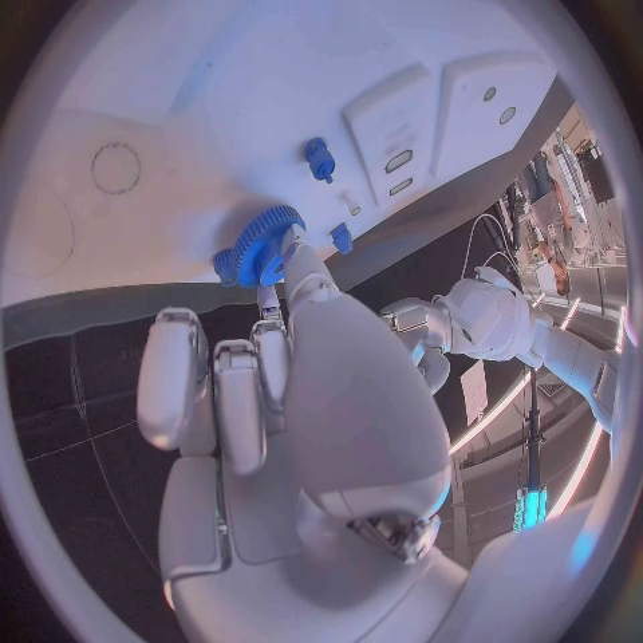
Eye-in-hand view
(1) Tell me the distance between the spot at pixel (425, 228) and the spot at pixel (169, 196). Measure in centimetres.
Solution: 43.3 centimetres
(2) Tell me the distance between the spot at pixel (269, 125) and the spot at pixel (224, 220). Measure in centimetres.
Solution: 6.3 centimetres
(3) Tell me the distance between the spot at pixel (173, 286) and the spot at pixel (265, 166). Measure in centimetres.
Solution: 12.6 centimetres
